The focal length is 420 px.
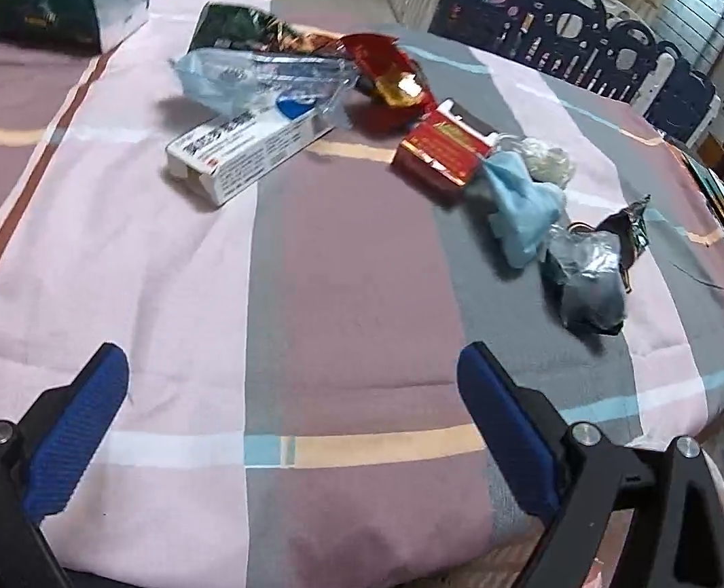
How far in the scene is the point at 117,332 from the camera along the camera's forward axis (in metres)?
0.18

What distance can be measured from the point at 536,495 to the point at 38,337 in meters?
0.21

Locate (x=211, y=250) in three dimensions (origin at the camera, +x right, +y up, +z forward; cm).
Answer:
(-8.2, 2.3, 21.6)

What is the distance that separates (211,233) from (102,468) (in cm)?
14.0

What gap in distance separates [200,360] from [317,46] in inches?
10.57

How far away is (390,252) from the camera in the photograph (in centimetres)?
25.7

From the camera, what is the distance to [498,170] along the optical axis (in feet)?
0.90

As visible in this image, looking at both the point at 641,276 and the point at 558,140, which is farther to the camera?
the point at 558,140

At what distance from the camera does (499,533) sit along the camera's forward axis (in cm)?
19.1

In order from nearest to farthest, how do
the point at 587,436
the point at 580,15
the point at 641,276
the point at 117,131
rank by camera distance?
the point at 587,436
the point at 117,131
the point at 641,276
the point at 580,15

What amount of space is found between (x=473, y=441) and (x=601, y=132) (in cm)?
50.5

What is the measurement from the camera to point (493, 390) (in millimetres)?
100

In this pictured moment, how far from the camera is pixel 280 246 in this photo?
0.23m

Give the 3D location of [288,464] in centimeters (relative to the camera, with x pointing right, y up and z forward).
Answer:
(-3.0, -7.6, 17.3)

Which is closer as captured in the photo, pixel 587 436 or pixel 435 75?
pixel 587 436

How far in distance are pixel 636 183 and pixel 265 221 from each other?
0.48 meters

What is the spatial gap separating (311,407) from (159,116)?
226 mm

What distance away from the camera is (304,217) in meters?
0.25

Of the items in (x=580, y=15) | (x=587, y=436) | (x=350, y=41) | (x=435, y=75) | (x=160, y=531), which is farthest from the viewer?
(x=580, y=15)

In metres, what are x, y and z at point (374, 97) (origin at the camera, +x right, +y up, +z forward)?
(0.014, 0.153, 0.304)

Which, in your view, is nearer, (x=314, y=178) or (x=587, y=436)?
(x=587, y=436)

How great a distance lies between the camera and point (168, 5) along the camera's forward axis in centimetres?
34.3

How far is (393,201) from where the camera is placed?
28.2 cm
